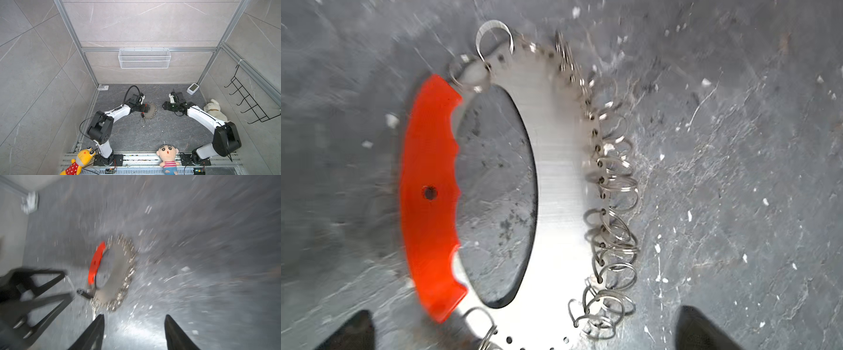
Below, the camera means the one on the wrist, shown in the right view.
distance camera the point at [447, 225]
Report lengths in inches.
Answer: 6.3 inches
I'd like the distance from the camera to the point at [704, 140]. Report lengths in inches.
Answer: 9.9 inches
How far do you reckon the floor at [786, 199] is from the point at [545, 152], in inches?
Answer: 8.7 inches
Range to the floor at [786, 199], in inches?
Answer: 11.4 inches
